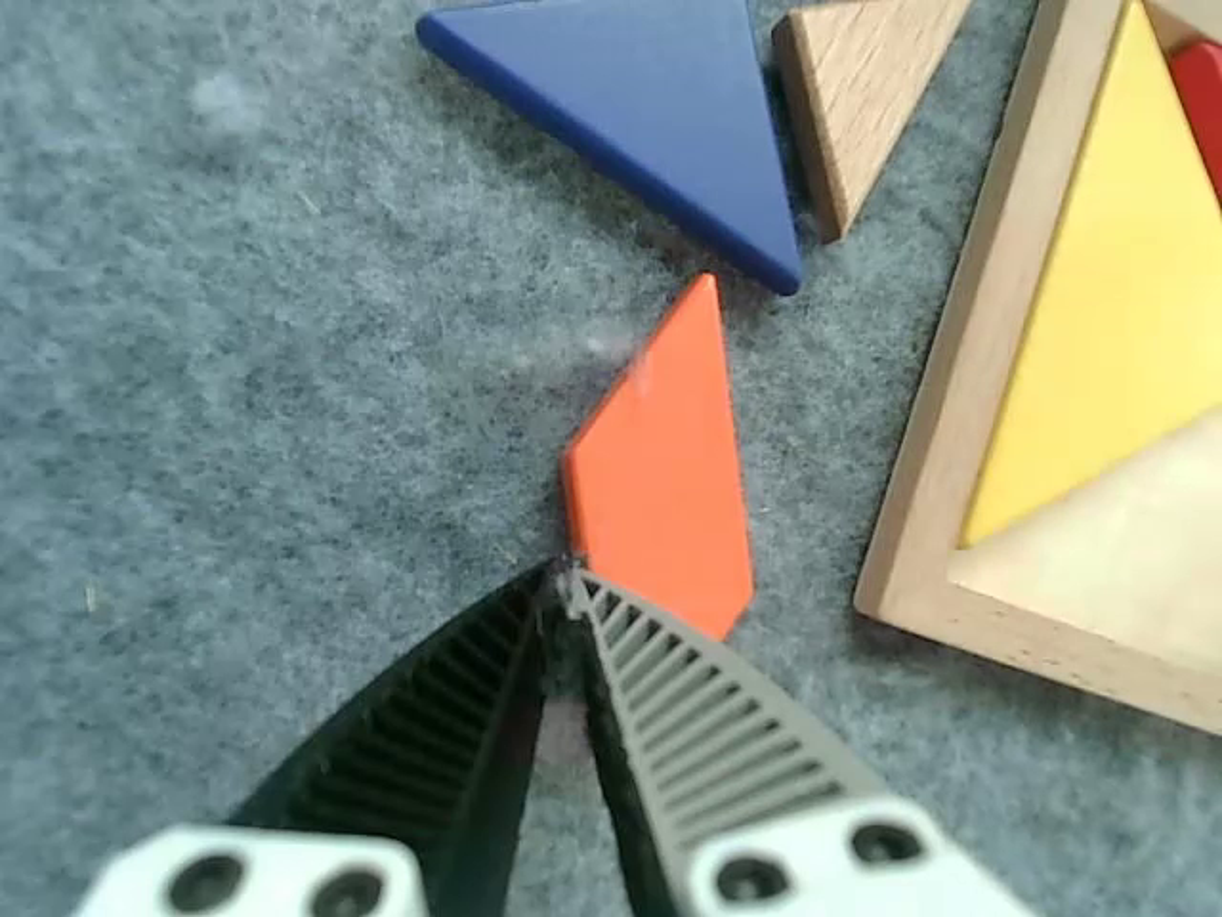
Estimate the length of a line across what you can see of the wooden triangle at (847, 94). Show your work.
Real size ≈ 2.2 cm
Endpoints: (774, 55), (903, 125)
Size in pixels = √((903 − 774)² + (125 − 55)²) = 147 px
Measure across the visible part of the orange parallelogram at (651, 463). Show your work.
Real size ≈ 2.6 cm
Endpoints: (561, 474), (738, 453)
Size in pixels = √((738 − 561)² + (474 − 453)²) = 178 px
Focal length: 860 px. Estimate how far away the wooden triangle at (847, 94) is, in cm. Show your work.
Depth = focal length × real size / size in pixels = 860 × 2.2 / 147 = 12.9 cm
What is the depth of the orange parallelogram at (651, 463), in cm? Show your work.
Depth = focal length × real size / size in pixels = 860 × 2.6 / 178 = 12.6 cm
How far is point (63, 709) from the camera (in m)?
0.11
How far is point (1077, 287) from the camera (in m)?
0.14
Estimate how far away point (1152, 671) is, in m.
0.14
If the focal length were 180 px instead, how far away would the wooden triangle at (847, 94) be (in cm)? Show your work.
Depth = focal length × real size / size in pixels = 180 × 2.2 / 147 = 2.7 cm
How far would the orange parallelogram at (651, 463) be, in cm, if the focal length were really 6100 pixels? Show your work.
Depth = focal length × real size / size in pixels = 6100 × 2.6 / 178 = 89.1 cm
